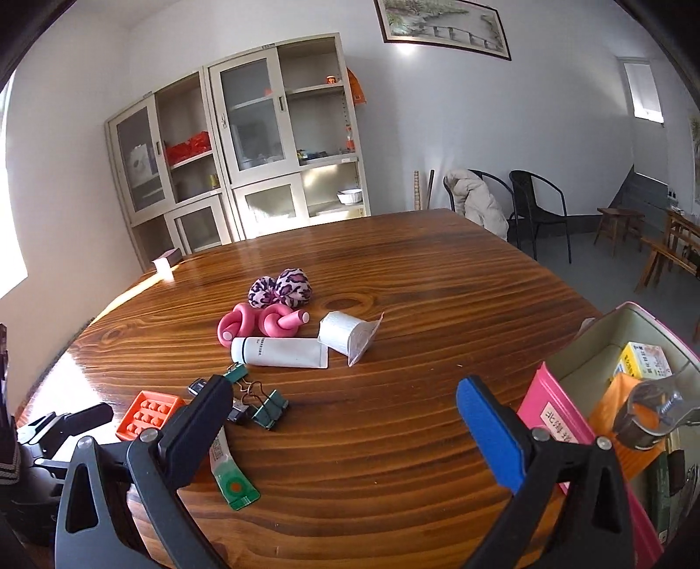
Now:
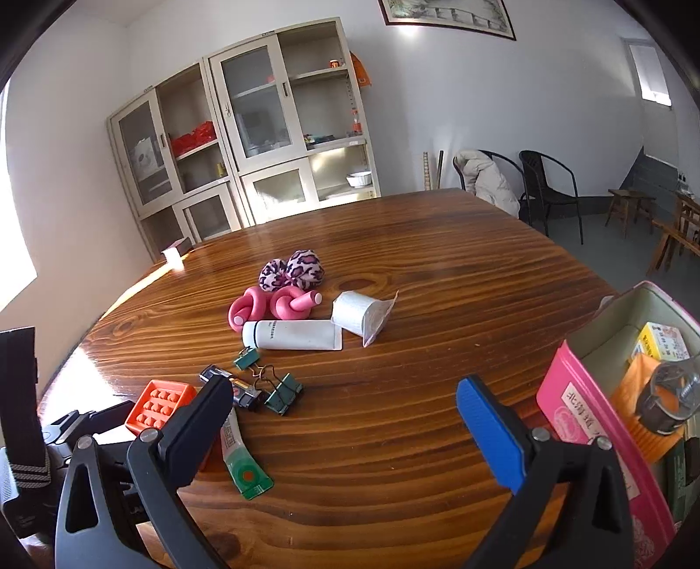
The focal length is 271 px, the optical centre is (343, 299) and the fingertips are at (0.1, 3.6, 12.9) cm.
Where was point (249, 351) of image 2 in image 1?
[237, 366]
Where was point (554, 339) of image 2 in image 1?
[534, 360]
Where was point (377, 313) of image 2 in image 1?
[363, 334]
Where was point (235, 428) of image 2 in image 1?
[223, 441]
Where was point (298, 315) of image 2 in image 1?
[286, 333]
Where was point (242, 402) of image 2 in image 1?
[229, 416]
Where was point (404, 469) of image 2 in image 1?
[387, 484]
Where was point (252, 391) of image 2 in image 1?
[240, 405]
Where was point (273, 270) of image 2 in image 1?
[262, 287]
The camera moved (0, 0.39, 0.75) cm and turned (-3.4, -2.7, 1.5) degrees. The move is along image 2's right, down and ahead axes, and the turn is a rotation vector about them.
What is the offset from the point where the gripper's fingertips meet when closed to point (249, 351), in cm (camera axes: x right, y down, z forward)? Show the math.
Same point in image 1: (237, 366)
Lens distortion: small
With the camera's turn undone = (237, 366) rotated by (3.4, 2.7, -1.5) degrees = (254, 351)
Disparity in x = 254 - 249 = 5 px, too small to triangulate
Depth ~ 25.4 cm
Right of the camera ~ -9.3 cm
Down from the camera ~ 5.2 cm
From the fingertips = (right, down, depth) - fingertips = (-9.3, 5.2, 25.4) - (0.1, 3.6, 12.9) = (-9.4, 1.6, 12.5) cm
Between the fingers? no
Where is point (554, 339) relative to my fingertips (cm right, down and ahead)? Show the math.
Same point in image 1: (534, 360)
Lens distortion: too large to triangulate
Depth ~ 19.3 cm
Right of the camera ~ 19.6 cm
Down from the camera ~ 3.7 cm
From the fingertips = (right, down, depth) - fingertips = (19.6, 3.7, 19.3) - (0.1, 3.6, 12.9) = (19.5, 0.1, 6.4) cm
Between the fingers? no
